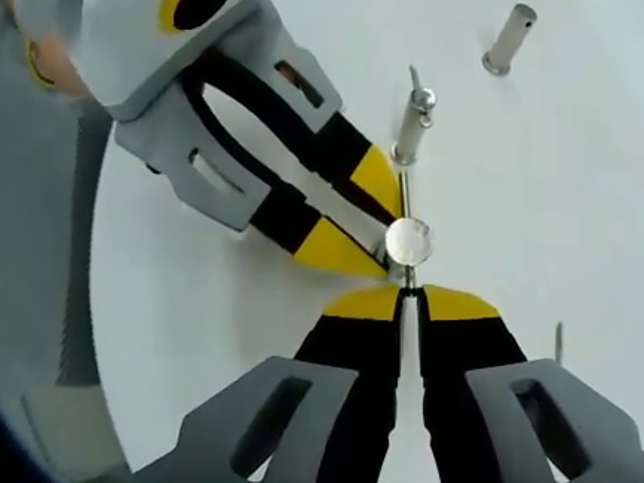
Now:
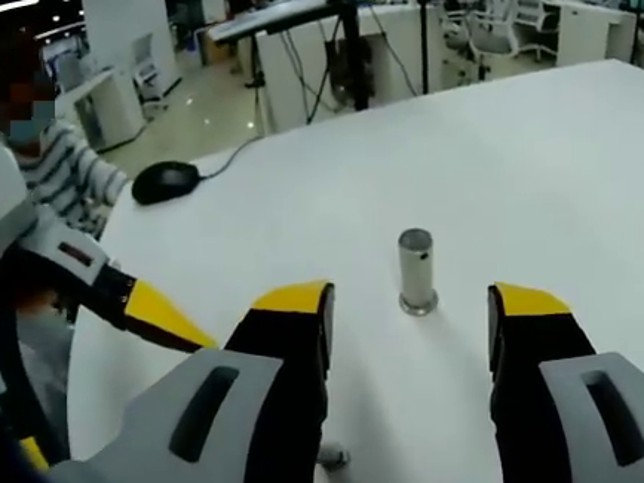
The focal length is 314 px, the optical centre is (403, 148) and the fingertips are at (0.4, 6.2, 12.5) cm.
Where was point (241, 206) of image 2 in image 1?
out of view
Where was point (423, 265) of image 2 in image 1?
[523, 32]
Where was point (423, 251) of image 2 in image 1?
[529, 20]
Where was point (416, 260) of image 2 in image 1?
[521, 24]
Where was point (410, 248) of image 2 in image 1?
[521, 14]
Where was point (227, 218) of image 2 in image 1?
out of view
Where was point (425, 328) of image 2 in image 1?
[498, 86]
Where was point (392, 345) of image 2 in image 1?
[469, 91]
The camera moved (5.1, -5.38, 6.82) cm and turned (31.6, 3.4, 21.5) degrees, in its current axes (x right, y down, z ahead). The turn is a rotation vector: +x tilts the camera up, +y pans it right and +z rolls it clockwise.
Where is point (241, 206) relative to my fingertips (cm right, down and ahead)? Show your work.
Match in image 1: out of view, so can't triangulate
Depth by eye ≈ 29.5 cm
Right of the camera ≈ -17.0 cm
Down from the camera ≈ 6.1 cm
From the fingertips = (right, down, depth) - fingertips = (-17.0, 6.1, 29.5) - (0.4, 6.2, 12.5) = (-17.4, -0.1, 17.0) cm
Is that point where the fingertips would close? no
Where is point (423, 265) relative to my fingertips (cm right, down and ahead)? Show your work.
Match in image 1: (523, 32)
Lens distortion: too large to triangulate
Depth by eye ≈ 16.6 cm
Right of the camera ≈ 1.1 cm
Down from the camera ≈ 6.5 cm
From the fingertips = (right, down, depth) - fingertips = (1.1, 6.5, 16.6) - (0.4, 6.2, 12.5) = (0.7, 0.3, 4.1) cm
Is that point where the fingertips would close? no
